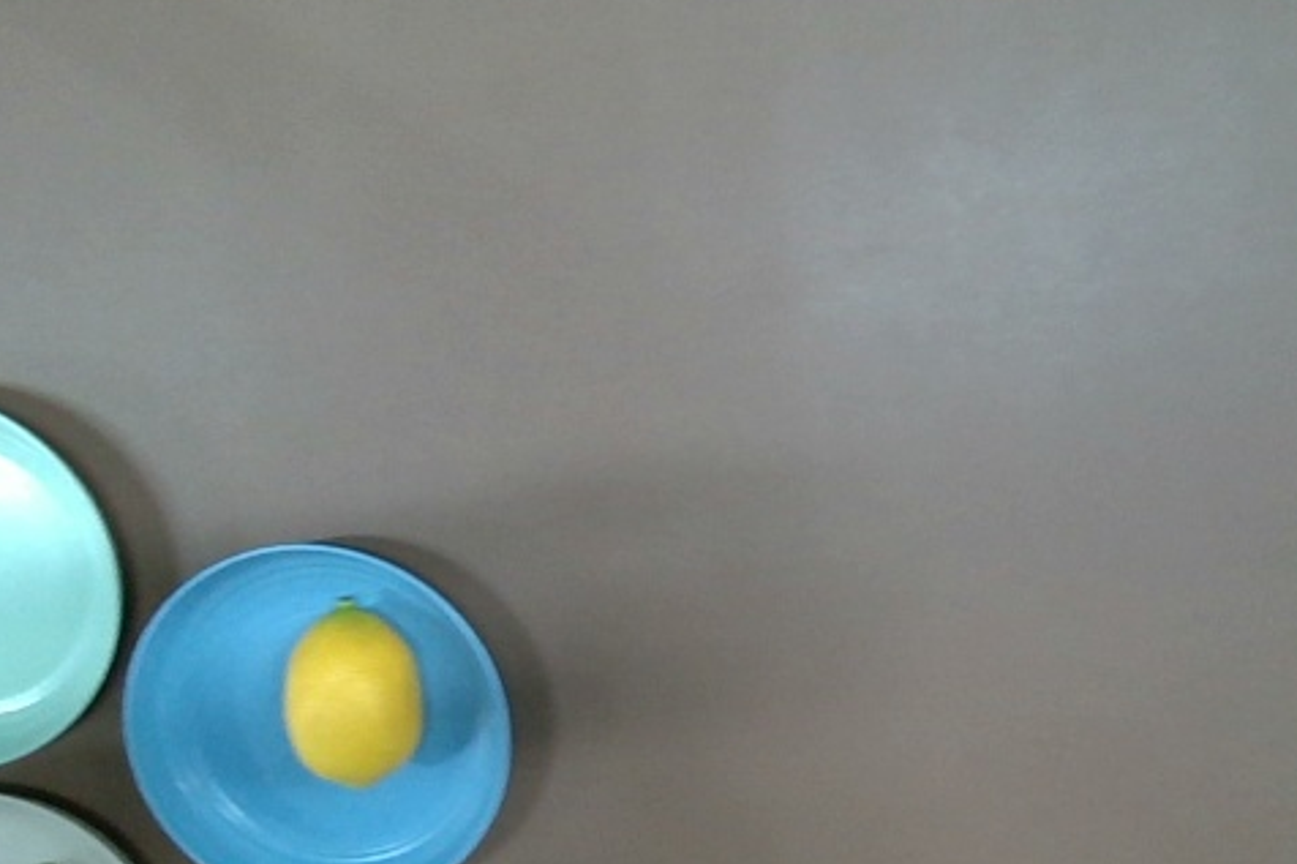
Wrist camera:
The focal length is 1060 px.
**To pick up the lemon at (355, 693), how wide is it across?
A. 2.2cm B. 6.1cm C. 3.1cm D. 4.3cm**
B

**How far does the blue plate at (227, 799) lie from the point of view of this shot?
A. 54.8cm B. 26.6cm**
A

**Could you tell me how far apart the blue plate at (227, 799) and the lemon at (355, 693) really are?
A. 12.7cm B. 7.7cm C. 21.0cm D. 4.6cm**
A

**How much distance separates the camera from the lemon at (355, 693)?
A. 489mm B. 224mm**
A

